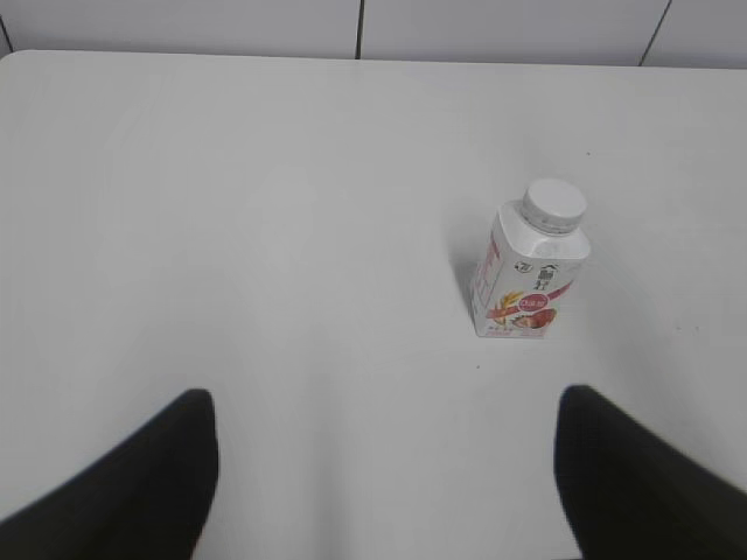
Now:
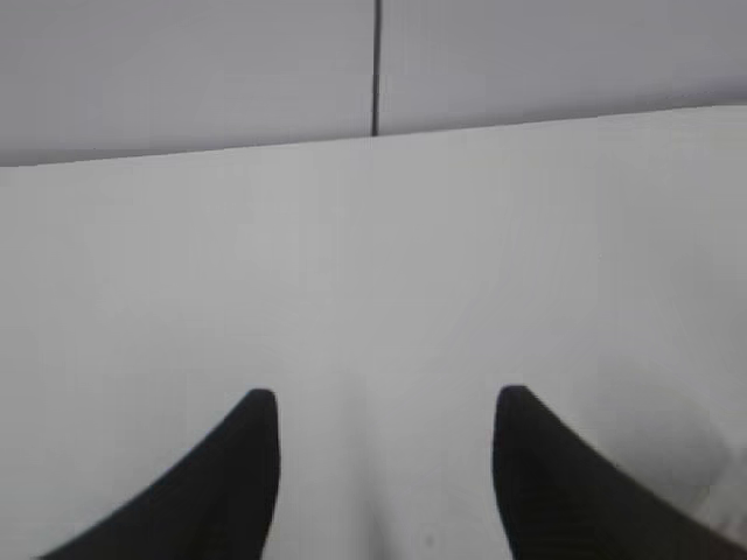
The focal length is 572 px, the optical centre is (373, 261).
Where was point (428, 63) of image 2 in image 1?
[489, 46]
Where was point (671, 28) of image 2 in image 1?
[677, 44]
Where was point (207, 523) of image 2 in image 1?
on the gripper
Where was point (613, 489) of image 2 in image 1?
on the gripper
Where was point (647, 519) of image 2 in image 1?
on the gripper
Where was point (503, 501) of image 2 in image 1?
on the gripper
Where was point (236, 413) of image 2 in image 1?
on the gripper
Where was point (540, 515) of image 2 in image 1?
on the gripper
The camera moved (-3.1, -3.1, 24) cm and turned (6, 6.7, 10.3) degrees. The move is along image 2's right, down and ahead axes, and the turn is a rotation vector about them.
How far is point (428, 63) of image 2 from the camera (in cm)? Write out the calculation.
Same point in image 1: (489, 46)
Lens distortion: small
With the camera's turn undone = (489, 46) rotated by (-6, -6.7, -10.3) degrees = (385, 104)
Shift in x = 385 - 428 = -43 px
Pixels from centre = 385 - 373 = 12 px
Depth = (focal length * move right - pixels from centre * move ahead) / shift = (572 * (-3.1) - 12 * 24) / (-43) = (-1773.2 - 288) / (-43) = -2061.2 / (-43) = 47.9 cm
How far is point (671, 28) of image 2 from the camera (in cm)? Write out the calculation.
Same point in image 1: (677, 44)
Lens distortion: small
With the camera's turn undone = (677, 44) rotated by (-6, -6.7, -10.3) degrees = (553, 78)
Shift in x = 553 - 671 = -118 px
Pixels from centre = 553 - 373 = 180 px
Depth = (focal length * move right - pixels from centre * move ahead) / shift = (572 * (-3.1) - 180 * 24) / (-118) = (-1773.2 - 4320) / (-118) = -6093.2 / (-118) = 51.6 cm
